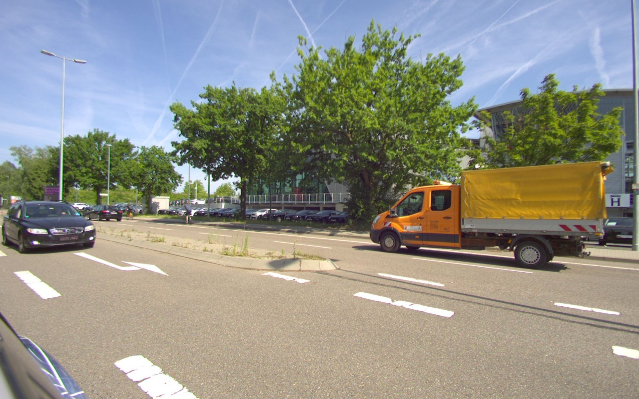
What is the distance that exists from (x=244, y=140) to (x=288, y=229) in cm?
797

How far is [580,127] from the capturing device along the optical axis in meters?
13.0

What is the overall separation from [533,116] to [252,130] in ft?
60.0

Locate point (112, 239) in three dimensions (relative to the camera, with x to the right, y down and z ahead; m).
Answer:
(-7.70, 1.45, 12.31)

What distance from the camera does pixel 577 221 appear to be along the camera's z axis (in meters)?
7.77

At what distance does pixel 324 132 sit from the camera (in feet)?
66.6

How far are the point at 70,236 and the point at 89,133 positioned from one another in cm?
5769

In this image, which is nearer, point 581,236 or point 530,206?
point 581,236

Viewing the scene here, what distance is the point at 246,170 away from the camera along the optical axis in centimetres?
2970

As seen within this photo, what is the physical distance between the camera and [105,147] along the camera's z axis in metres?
48.8

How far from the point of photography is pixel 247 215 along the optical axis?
33.3 m

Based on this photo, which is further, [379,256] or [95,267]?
[379,256]

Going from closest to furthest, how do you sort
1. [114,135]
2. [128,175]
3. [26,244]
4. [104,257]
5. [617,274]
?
[617,274] → [104,257] → [26,244] → [128,175] → [114,135]

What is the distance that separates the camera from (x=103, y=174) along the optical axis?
52226 millimetres

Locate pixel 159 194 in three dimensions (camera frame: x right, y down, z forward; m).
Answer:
(-20.02, -0.65, 41.44)

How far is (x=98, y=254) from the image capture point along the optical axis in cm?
935

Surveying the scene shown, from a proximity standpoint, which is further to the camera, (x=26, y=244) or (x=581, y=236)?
(x=26, y=244)

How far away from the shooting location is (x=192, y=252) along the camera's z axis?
863 centimetres

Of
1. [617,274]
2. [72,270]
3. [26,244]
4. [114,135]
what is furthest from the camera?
[114,135]

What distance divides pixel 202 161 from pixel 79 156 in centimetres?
3714

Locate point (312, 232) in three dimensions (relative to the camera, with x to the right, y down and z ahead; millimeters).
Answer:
(-408, 1908, 19935)

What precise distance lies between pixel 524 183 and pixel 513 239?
158 cm

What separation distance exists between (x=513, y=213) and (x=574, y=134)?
9124 millimetres
